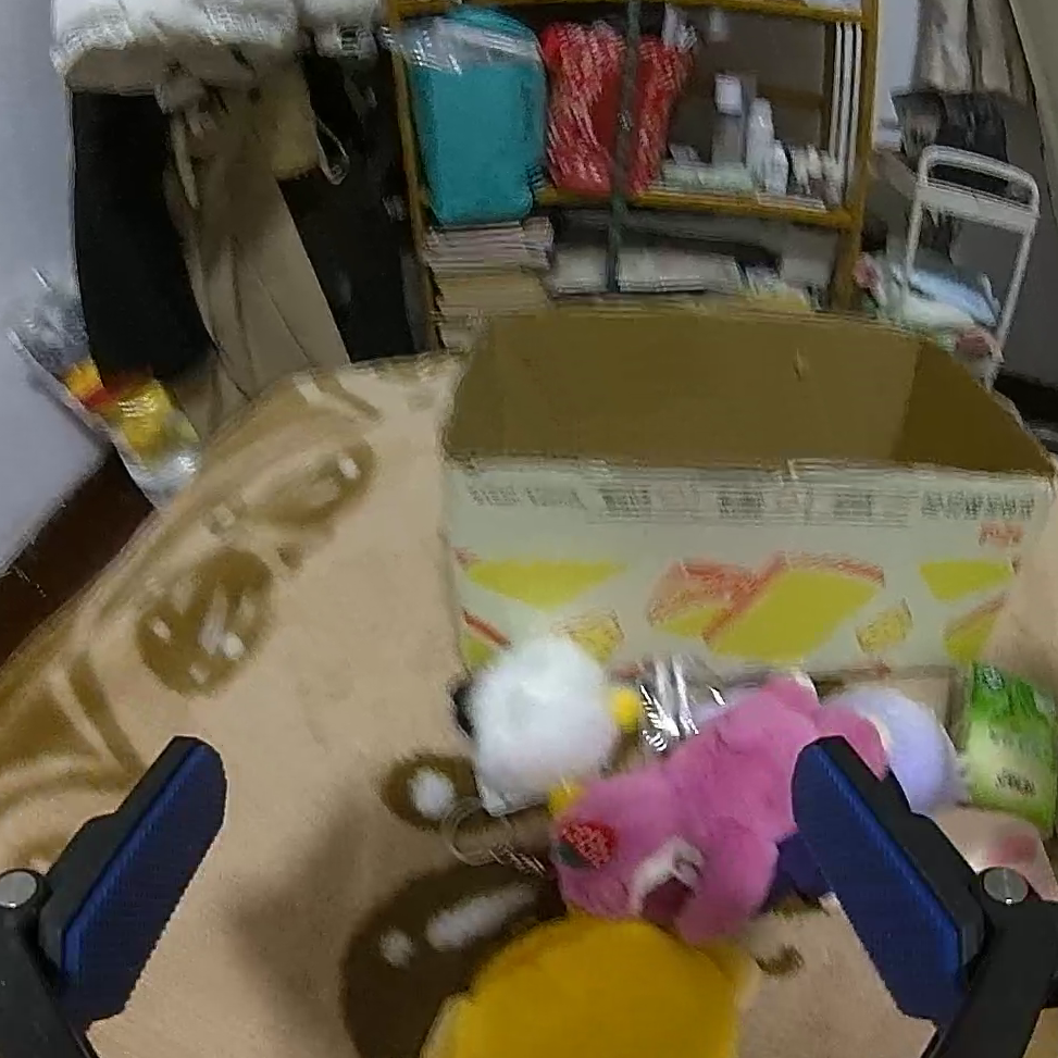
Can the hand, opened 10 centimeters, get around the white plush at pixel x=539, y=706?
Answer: Yep
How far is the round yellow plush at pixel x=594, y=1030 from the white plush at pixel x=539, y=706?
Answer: 11.0 centimeters
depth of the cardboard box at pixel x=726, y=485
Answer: 20.7 centimeters
